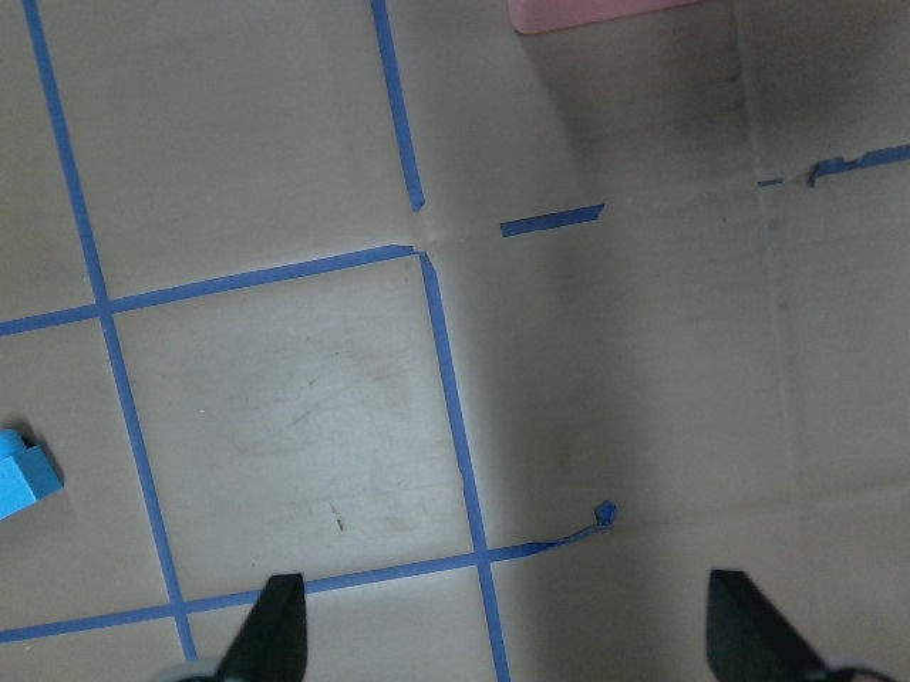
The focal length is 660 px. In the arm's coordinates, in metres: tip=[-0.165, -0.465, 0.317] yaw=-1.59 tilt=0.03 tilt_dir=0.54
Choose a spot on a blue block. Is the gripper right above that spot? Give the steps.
Blue block: at (30, 479)
Going straight down, the gripper lands at: (486, 383)
Offset right in the picture: about -0.327 m
Offset up in the picture: about -0.060 m
Picture right, in the arm's axes = (cos(yaw), sin(yaw)) = (cos(-1.59), sin(-1.59)) = (-0.019, -1.000)
Picture up, in the arm's axes = (-sin(yaw), cos(yaw)) = (1.000, -0.019)
Move = offset right * picture right + offset up * picture up = -0.327 * (-0.019, -1.000) + (-0.060) * (1.000, -0.019) = (-0.054, 0.328) m
New position = tip + move = (-0.165, -0.465) + (-0.054, 0.328) = (-0.219, -0.137) m
Length of the move = sqrt((-0.054)^2 + 0.328^2) = 0.332 m
Lined up (within 0.02 m)? 0.332 >= 0.02, so no
